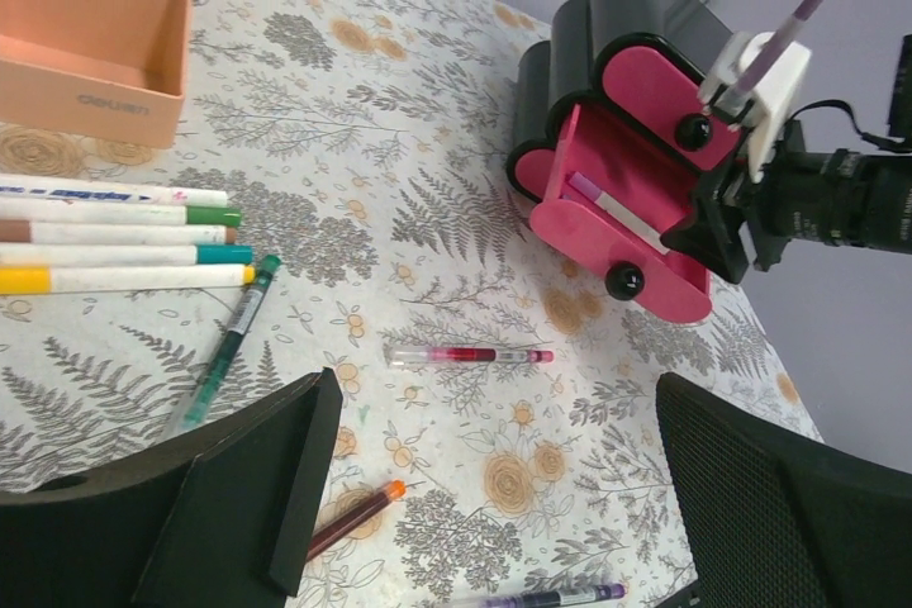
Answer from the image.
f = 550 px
**Question:** Coming at the teal-capped marker seen at (245,313) from the side nearest the gripper: is that from the left or right in the image?
**Answer:** Right.

**Question:** To place a cup beside the teal-capped marker seen at (245,313) on the side away from the pink-capped marker seen at (404,355), should it go left or right of the teal-capped marker seen at (245,313) in the image?
**Answer:** Left.

